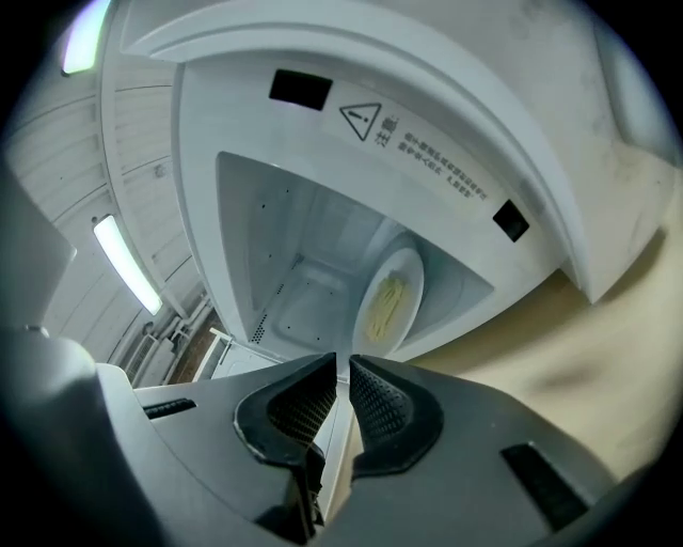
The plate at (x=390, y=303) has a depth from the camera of 173 millimetres.
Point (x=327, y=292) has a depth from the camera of 389 millimetres.
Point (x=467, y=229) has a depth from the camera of 65 millimetres.
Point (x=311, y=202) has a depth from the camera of 321 millimetres.
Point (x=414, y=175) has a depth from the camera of 55 millimetres.
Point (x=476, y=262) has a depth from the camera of 75 millimetres.
